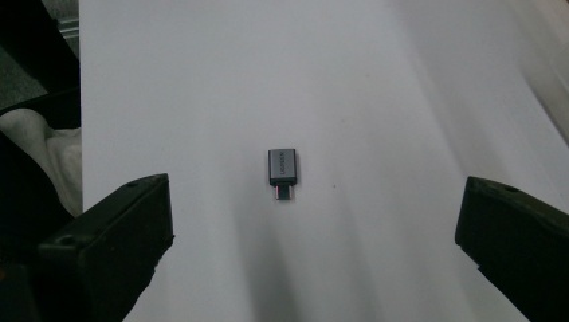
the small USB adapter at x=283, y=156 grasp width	0.5in
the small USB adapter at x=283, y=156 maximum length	1.0in
